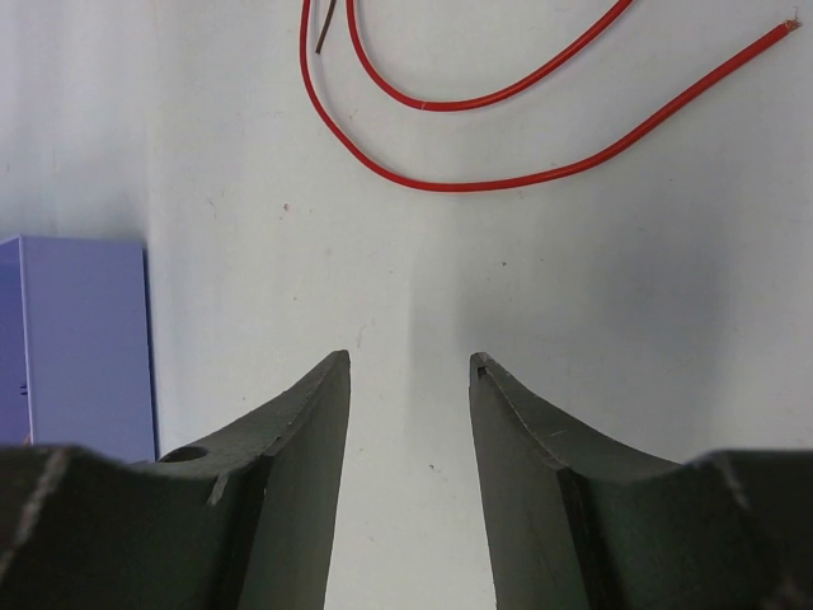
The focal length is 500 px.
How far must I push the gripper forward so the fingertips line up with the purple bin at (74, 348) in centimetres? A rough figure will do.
9 cm
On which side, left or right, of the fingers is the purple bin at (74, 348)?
left
